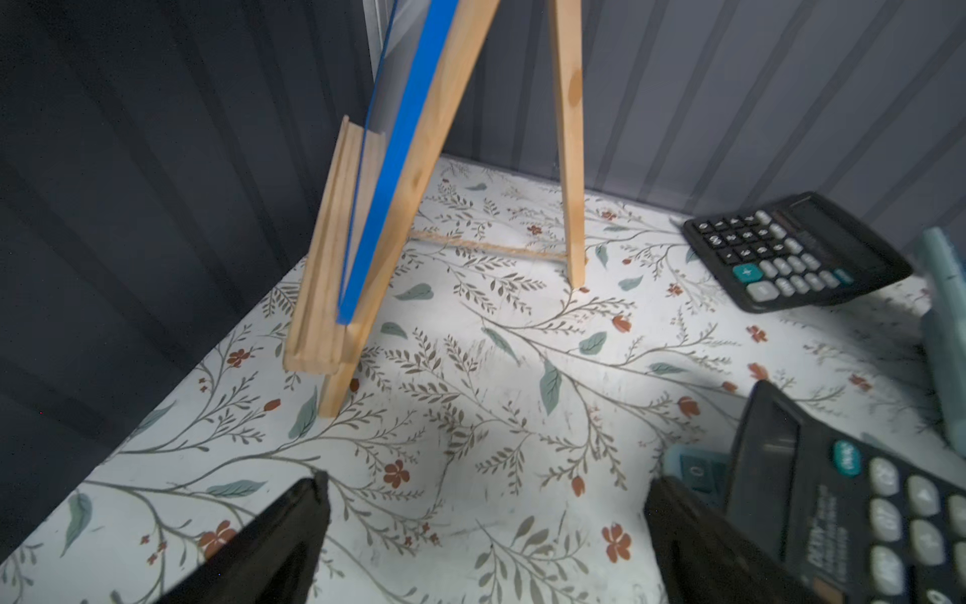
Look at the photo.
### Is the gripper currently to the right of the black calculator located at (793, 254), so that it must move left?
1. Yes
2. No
2

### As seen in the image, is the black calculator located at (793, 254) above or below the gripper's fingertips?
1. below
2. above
2

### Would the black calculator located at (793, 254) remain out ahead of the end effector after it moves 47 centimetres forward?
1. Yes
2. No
2

